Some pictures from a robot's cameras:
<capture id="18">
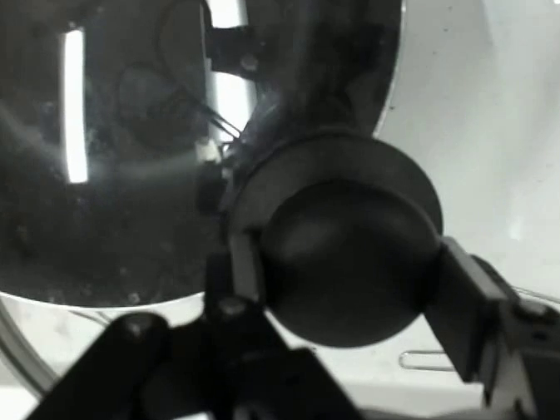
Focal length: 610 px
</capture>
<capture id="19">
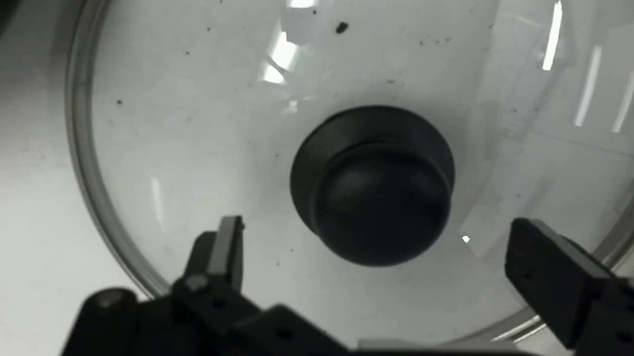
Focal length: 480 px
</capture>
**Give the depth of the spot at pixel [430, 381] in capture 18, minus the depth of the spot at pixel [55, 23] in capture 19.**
10.4 in

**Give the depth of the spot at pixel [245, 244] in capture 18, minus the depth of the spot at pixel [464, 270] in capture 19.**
-3.4 in

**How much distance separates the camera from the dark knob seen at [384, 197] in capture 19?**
7.0 in

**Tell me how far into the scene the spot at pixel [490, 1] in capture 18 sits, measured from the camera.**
13.5 in

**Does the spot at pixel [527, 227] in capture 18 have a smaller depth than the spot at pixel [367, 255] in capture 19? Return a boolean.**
false

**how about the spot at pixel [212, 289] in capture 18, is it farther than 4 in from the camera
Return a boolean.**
true

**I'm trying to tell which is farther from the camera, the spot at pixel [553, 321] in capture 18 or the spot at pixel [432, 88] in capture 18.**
the spot at pixel [432, 88] in capture 18

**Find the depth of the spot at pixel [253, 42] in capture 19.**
7.7 in

